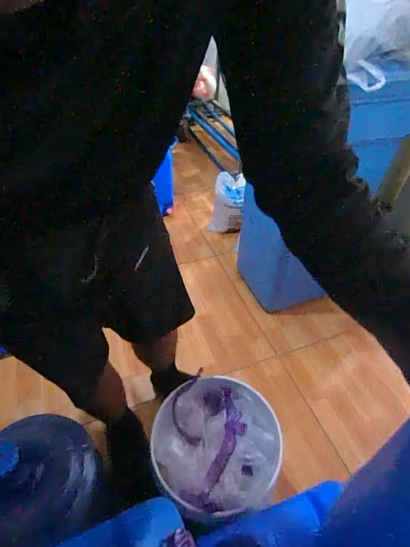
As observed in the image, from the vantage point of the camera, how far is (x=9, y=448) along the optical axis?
588 mm

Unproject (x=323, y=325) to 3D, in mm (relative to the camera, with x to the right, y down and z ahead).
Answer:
(464, 201, 1327)

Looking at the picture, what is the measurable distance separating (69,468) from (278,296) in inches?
32.98

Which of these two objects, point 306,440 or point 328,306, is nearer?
point 306,440

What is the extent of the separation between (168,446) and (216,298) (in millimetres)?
721

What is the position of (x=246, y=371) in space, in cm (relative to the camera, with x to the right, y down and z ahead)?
(14.1, 33.6, 116.6)

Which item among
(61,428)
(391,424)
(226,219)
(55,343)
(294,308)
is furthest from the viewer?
(226,219)

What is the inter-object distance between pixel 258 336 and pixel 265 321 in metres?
0.07

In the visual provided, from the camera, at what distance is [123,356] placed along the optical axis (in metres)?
1.18

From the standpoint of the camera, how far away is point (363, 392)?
1122 millimetres

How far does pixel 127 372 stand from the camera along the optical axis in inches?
45.75

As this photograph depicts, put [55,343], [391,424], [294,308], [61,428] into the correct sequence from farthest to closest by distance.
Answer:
[294,308], [391,424], [61,428], [55,343]

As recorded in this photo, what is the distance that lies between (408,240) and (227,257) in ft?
2.42

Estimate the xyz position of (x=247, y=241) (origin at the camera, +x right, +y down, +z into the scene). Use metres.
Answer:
(0.171, -0.128, 1.347)

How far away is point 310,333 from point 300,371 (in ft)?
0.56

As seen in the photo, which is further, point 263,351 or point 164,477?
point 263,351

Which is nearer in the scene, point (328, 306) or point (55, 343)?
point (55, 343)

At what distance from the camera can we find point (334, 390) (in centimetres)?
113.8

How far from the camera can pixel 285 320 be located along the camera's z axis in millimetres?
1320

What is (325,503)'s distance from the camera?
597mm

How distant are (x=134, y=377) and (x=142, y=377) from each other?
0.096 ft

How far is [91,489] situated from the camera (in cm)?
64.8

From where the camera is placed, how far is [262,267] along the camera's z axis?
4.257ft
